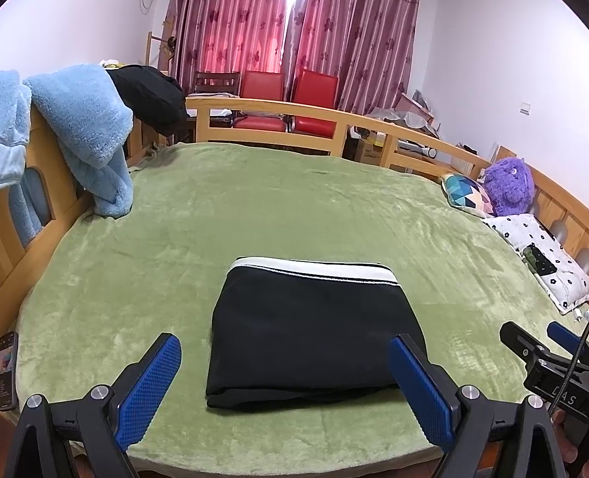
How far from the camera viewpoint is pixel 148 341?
349 mm

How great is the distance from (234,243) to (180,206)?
238mm

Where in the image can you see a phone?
(6, 371)

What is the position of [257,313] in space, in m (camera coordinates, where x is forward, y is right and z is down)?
(0.379, -0.054, 0.109)

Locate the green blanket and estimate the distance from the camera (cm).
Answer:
(289, 203), 81.4 cm

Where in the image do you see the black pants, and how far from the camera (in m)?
(311, 329), 0.367 m

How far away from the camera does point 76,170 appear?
49.3 centimetres

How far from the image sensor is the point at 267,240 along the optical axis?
639mm

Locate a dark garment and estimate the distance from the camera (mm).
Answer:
(150, 91), 684 mm

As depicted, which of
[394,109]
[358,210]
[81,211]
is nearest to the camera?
[81,211]

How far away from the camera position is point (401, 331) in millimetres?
388

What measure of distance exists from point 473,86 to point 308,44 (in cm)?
146.6

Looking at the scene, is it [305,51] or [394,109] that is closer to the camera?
[305,51]

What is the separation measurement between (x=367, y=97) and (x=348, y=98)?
0.664ft

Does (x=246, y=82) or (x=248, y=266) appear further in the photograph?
(x=246, y=82)

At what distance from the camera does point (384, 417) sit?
1.017 ft

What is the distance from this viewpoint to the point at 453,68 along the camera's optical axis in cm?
175.8

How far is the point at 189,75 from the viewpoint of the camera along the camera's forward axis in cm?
199.0

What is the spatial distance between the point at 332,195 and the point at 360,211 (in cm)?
12.4

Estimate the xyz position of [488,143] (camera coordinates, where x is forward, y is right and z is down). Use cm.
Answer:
(147.5, 140.9, -73.3)

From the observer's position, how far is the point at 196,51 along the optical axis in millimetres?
1875
